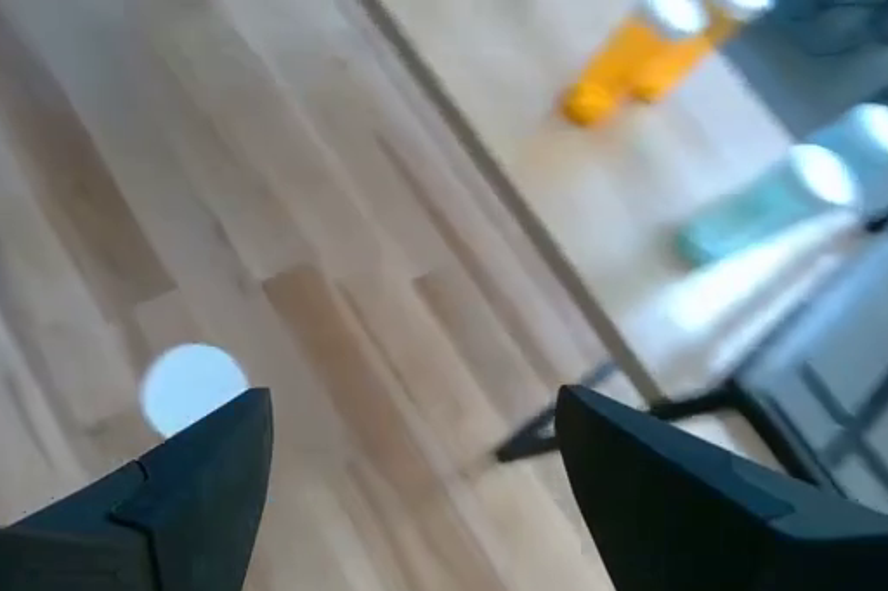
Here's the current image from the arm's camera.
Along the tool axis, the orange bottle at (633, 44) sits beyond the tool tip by 6.2 inches.
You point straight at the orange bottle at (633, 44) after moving 3.9 inches right and 3.1 inches up.
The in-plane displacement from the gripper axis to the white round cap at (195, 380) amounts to 3.5 inches left and 2.4 inches down.
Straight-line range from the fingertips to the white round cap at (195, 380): 6.7 inches.
